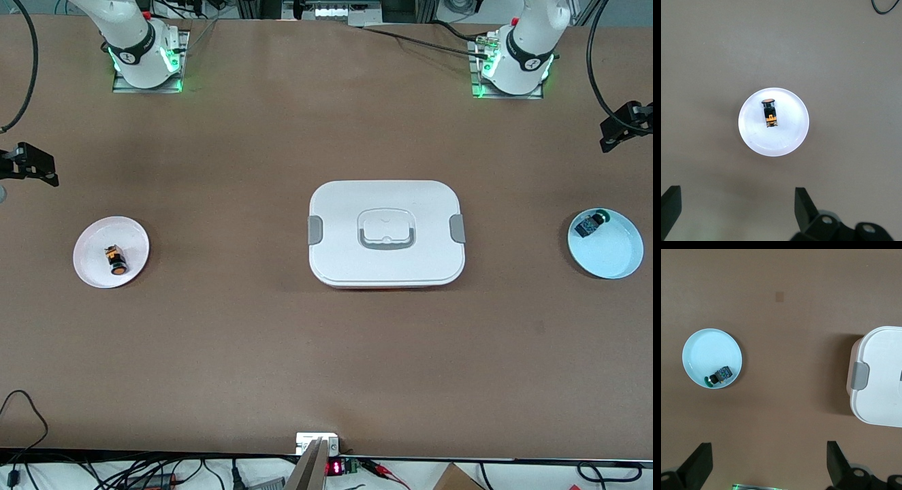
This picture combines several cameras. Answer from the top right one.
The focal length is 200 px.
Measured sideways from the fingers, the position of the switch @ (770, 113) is 5.8 cm right.
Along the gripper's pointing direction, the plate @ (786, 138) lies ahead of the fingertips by 36.6 cm.
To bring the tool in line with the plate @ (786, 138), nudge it right.
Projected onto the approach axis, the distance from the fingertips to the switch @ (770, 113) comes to 33.1 cm.
